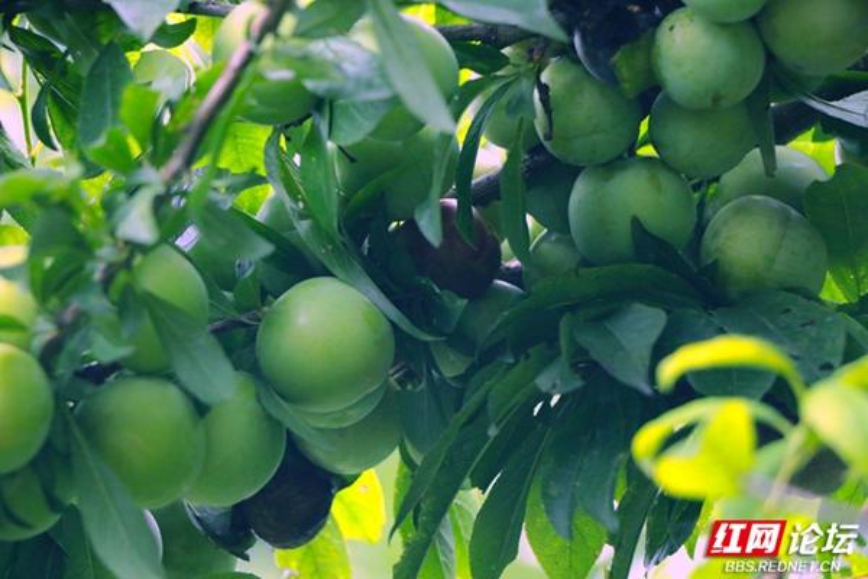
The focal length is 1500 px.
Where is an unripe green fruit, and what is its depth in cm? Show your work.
Position in the image: (324, 345)
Edge pixels: (256, 339), (394, 352)
Apparent size = √((394 - 256)² + (352 - 339)²) = 139 px
Physical size ≈ 4.9 cm
Distance from the camera = focal length × physical size / apparent size = 1500 × 4.9 / 139 = 52.9 cm
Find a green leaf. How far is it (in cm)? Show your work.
Position in the image: (326, 241)
Edge pixels: (265, 149), (420, 339)
Apparent size = √((420 - 265)² + (339 - 149)²) = 245 px
Physical size ≈ 8.9 cm
Distance from the camera = focal length × physical size / apparent size = 1500 × 8.9 / 245 = 54.5 cm
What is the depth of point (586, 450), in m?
0.527
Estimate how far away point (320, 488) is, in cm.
59.8
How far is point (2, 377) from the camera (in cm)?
45.5
